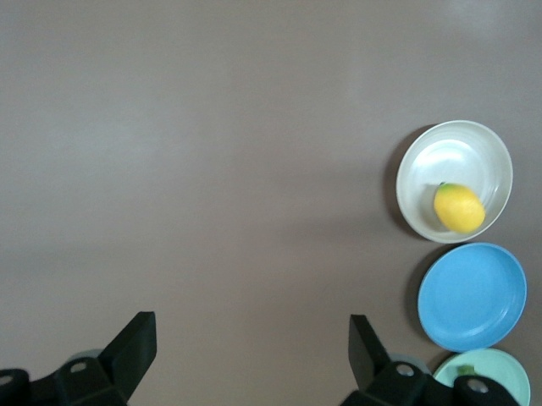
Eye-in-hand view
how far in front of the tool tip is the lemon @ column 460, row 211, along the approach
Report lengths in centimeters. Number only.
33.6
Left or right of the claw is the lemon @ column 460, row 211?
right
